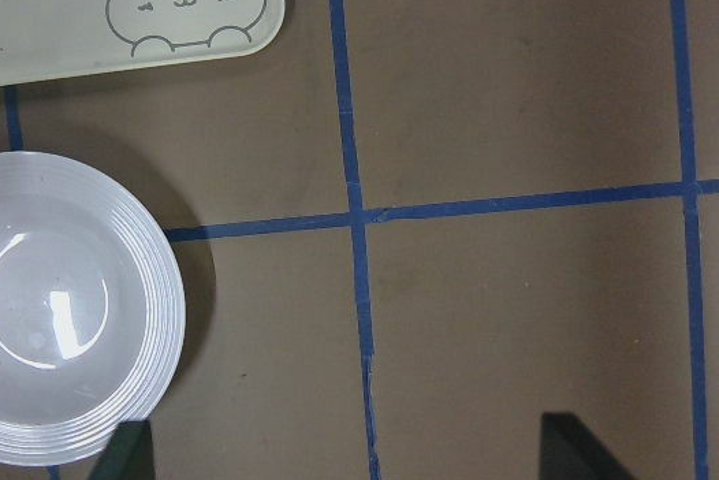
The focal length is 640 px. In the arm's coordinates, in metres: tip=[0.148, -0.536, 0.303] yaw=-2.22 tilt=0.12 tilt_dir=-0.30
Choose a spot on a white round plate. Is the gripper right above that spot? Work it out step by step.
White round plate: at (29, 313)
Spot straight below the gripper: (330, 278)
Error right in the picture ≈ -0.226 m
Error up in the picture ≈ -0.022 m
Picture right, in the arm's axes = (cos(yaw), sin(yaw)) = (cos(-2.22), sin(-2.22)) = (-0.605, -0.797)
Picture up, in the arm's axes = (-sin(yaw), cos(yaw)) = (0.797, -0.605)
Move = error right × picture right + error up × picture up = -0.226 × (-0.605, -0.797) + (-0.022) × (0.797, -0.605) = (0.119, 0.193) m
Target = tip + move = (0.148, -0.536) + (0.119, 0.193) = (0.267, -0.343) m
Length of the move = √(0.119² + 0.193²) = 0.227 m
Lined up (within 0.02 m)? 0.227 ≥ 0.02, so no
